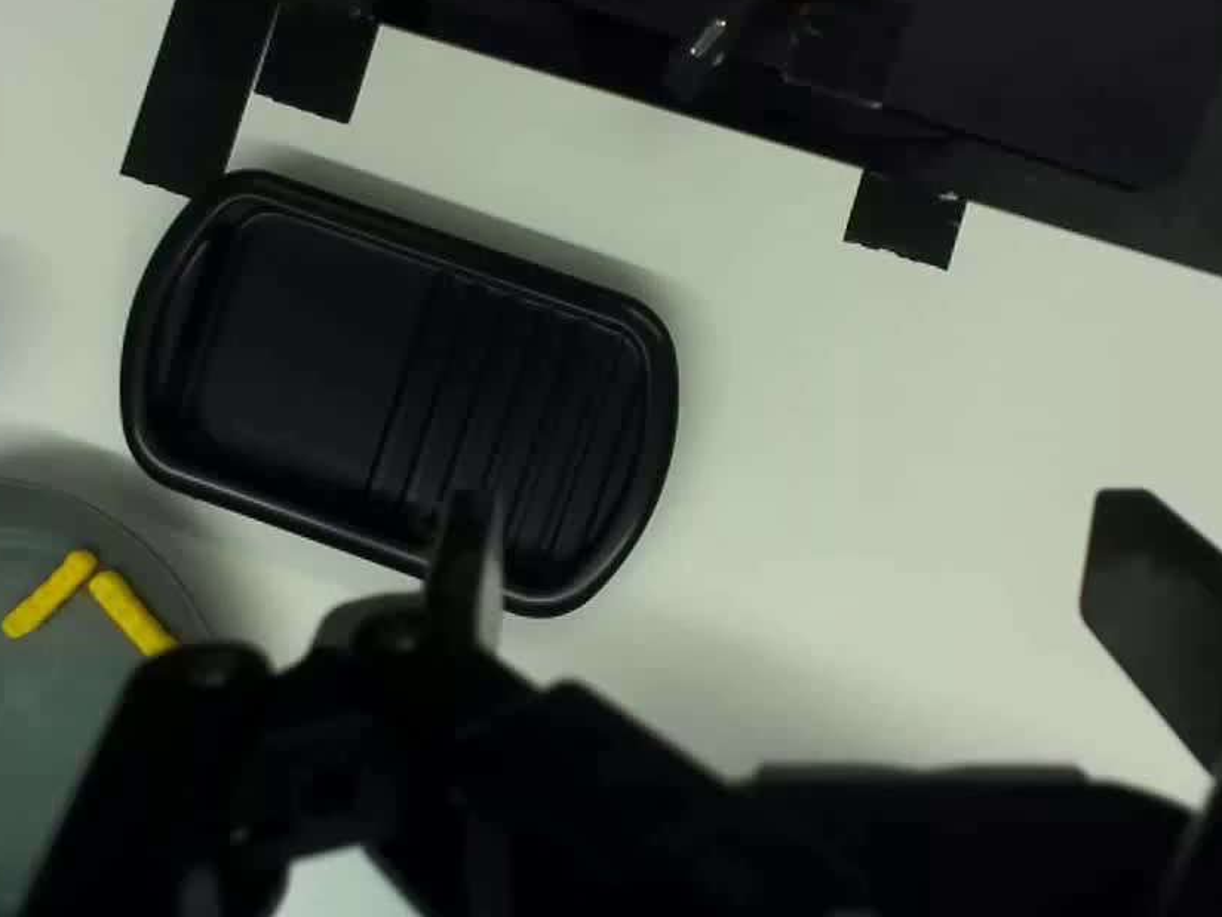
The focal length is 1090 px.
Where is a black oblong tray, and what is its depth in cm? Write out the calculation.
Location: (372, 370)
Opposite edges: (135, 301), (660, 485)
Apparent size = sqrt((660 - 135)**2 + (485 - 301)**2) = 556 px
Physical size ~ 26.0 cm
Distance from the camera = focal length * physical size / apparent size = 1090 * 26.0 / 556 = 51.0 cm
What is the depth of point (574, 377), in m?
0.519
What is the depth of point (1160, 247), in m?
1.226
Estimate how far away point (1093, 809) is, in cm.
9.3
